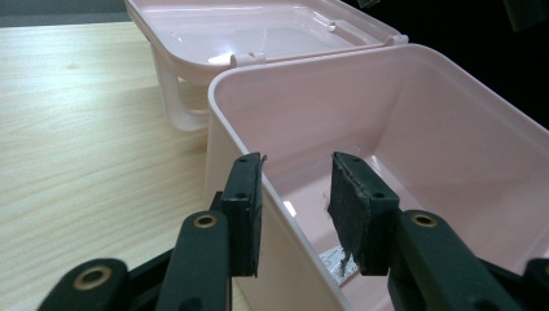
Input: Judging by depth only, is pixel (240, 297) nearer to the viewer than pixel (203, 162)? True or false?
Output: true
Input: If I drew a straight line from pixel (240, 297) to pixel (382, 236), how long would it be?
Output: Looks like 14.9 cm.
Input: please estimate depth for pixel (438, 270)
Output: It's roughly 5.3 cm from the lens.
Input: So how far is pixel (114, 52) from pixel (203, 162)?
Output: ~18.3 cm
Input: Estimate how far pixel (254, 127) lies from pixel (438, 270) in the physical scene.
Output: 15.5 cm or so.
